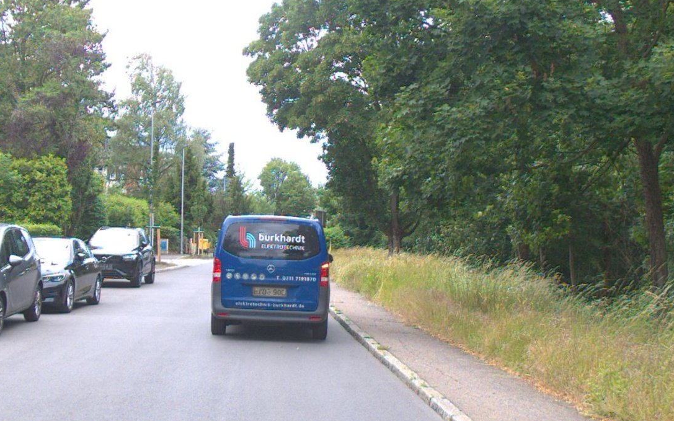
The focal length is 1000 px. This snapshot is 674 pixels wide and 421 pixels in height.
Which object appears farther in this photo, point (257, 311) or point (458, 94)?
point (458, 94)

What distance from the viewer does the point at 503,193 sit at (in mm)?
18358

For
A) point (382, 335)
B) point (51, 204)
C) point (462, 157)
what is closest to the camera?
point (382, 335)

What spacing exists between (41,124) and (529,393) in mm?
42233

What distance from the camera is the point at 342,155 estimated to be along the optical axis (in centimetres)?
5641

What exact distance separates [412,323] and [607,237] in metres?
23.6

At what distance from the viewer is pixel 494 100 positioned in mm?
15135

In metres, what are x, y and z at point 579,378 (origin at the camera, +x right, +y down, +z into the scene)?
(2.35, 1.56, 9.88)

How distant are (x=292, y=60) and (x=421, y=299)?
38.8 meters

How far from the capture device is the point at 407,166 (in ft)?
61.6

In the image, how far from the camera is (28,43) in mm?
48243

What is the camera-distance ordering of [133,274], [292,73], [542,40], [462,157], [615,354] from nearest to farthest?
[615,354]
[542,40]
[462,157]
[133,274]
[292,73]

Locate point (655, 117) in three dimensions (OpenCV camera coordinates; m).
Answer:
(4.95, -1.37, 16.00)

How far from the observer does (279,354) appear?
13361 mm

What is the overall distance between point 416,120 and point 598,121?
273 cm

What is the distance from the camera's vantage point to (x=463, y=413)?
8.67 meters

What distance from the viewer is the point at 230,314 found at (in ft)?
48.2

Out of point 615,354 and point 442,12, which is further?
point 442,12

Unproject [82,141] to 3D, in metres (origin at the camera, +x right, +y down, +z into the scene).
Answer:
(-11.66, -3.01, 45.36)

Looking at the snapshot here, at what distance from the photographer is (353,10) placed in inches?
658

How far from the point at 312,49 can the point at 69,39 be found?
1315cm

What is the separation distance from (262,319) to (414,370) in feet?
12.3

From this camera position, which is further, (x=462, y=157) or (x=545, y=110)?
(x=462, y=157)
